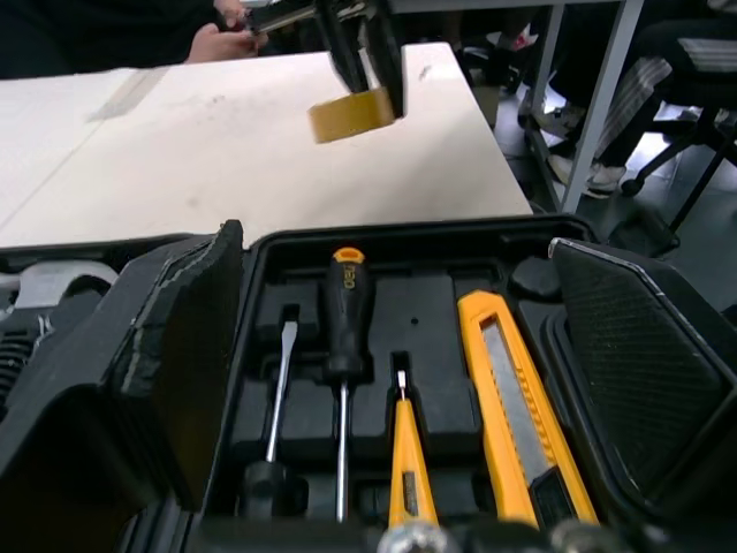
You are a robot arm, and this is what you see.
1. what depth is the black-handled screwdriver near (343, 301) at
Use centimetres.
~21.7 cm
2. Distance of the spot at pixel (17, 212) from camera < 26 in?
Yes
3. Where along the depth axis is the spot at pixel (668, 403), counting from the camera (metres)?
~0.065 m
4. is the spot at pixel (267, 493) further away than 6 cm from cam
Yes
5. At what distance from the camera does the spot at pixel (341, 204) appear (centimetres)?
~32.6 cm
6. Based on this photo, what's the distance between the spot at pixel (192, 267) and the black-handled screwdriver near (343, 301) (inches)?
~5.8 in
